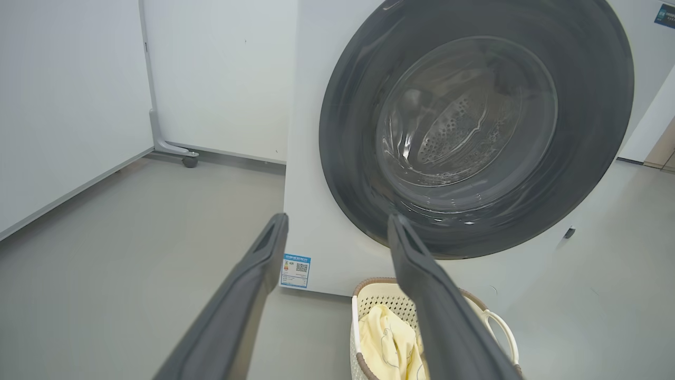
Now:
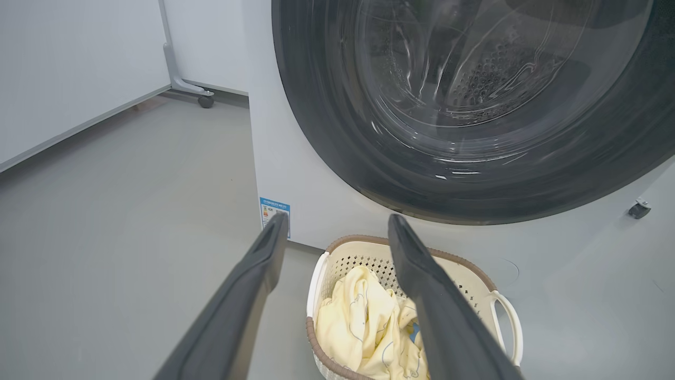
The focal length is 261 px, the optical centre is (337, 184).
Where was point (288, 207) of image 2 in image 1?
[309, 259]
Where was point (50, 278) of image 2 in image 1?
[67, 361]
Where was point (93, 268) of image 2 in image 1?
[114, 344]
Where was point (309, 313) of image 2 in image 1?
[357, 350]
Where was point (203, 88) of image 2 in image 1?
[187, 149]
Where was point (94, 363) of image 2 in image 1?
out of view
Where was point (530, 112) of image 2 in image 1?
[493, 174]
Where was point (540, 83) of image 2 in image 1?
[496, 154]
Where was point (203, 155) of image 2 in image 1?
[200, 216]
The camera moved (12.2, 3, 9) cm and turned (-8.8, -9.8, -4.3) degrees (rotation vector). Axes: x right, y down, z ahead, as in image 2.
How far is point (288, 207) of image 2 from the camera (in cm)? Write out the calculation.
Match in image 1: (309, 259)
Lens distortion: small
Corrected for the turn = (309, 259) rotated by (8.8, 9.8, 4.3) degrees = (350, 216)
Disparity in x = 350 - 288 = 62 px
Pixels from centre = 350 - 337 = 13 px
Depth = (focal length × move right - pixels from centre × move ahead) / disparity = (261 × 12.2 - 13 × 9) / 62 = (3184.2 - 117) / 62 = 3067.2 / 62 = 49.5 cm
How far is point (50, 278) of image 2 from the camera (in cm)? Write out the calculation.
Match in image 1: (67, 361)
Lens distortion: too large to triangulate
Estimated depth ≈ 46.3 cm
